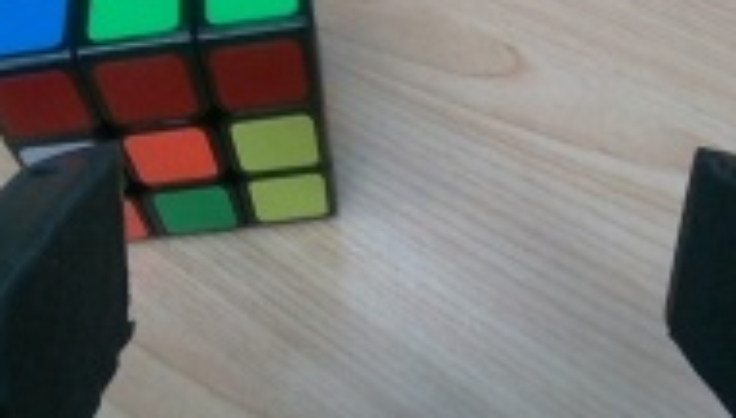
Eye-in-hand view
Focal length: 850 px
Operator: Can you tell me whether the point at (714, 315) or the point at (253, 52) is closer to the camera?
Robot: The point at (714, 315)
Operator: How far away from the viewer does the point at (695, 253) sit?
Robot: About 9.8 centimetres
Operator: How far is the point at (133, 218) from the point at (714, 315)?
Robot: About 11.0 centimetres
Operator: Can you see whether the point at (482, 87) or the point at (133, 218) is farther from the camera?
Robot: The point at (482, 87)
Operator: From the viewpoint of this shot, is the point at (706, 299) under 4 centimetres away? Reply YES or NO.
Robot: NO
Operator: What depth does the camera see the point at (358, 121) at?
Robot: About 18.6 centimetres
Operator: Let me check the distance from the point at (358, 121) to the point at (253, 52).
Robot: About 5.8 centimetres
